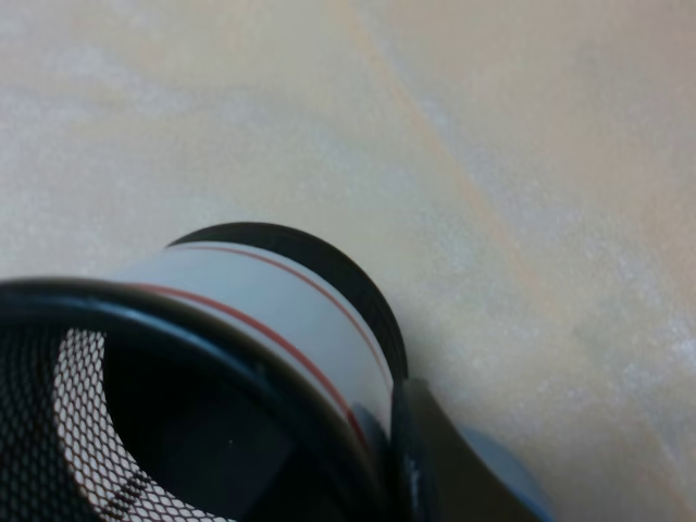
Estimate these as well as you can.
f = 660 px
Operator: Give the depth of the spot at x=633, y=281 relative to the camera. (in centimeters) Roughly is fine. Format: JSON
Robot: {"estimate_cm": 26}
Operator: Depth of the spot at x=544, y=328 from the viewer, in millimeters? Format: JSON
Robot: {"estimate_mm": 266}
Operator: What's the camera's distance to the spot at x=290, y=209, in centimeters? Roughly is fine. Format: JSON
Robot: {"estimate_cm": 27}
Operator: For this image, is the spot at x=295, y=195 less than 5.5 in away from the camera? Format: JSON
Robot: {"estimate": false}
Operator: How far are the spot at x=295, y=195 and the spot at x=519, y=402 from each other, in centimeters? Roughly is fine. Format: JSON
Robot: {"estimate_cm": 12}
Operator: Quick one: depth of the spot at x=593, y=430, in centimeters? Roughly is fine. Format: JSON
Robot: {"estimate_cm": 27}
